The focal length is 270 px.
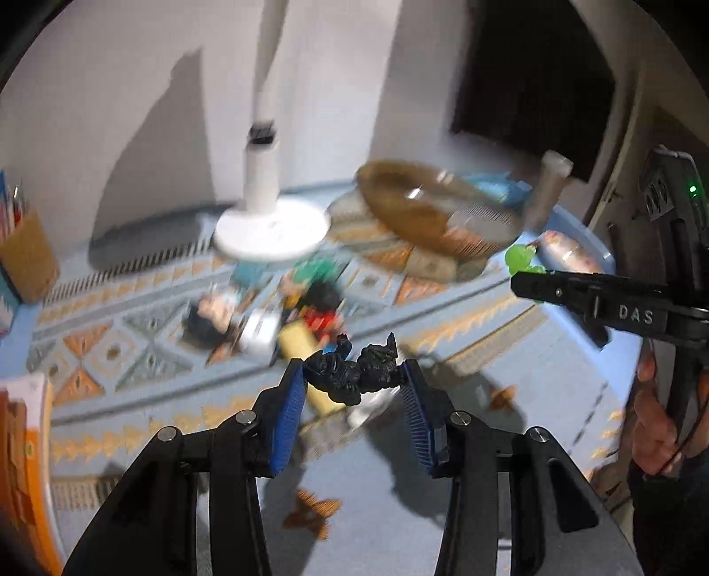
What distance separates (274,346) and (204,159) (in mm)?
306

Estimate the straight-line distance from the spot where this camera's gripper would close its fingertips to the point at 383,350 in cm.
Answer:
1.8

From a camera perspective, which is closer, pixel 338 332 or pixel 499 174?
pixel 338 332

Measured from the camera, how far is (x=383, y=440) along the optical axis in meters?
0.19

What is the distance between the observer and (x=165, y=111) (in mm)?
241

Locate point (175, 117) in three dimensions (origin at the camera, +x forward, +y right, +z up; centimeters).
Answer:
(25.6, -24.4, 24.7)

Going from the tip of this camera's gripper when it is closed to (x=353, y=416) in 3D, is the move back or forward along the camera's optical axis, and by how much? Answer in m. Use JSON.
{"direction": "forward", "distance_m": 0.070}

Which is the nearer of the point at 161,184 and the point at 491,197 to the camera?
the point at 161,184

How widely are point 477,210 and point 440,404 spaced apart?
0.47 m

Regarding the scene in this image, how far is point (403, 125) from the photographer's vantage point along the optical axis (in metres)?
0.43

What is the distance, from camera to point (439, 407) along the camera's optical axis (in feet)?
0.26

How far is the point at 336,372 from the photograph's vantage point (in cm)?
12.1

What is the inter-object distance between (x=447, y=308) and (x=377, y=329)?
95 millimetres

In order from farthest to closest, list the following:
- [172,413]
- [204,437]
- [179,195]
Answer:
[179,195]
[172,413]
[204,437]

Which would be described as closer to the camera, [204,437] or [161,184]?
[204,437]

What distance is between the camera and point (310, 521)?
136 mm

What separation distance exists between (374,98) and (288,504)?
0.53 metres

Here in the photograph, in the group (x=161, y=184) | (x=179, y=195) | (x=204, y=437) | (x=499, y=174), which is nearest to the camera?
(x=204, y=437)

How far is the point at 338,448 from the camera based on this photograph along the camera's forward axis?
180 millimetres

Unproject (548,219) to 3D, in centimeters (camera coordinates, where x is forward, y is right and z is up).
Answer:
(50.2, 46.5, 17.9)

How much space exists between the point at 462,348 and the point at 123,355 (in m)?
0.35

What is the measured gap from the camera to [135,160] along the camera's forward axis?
26.1 centimetres

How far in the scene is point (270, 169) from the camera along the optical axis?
0.32 meters

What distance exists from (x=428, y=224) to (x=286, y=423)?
16.78 inches

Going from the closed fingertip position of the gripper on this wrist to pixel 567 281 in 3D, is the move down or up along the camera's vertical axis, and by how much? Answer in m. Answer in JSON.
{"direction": "up", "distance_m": 0.043}

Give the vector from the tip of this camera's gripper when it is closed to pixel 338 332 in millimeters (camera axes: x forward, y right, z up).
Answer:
(96, -11, 4)

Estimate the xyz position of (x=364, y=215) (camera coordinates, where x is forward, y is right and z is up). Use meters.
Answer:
(0.430, 0.021, 0.131)
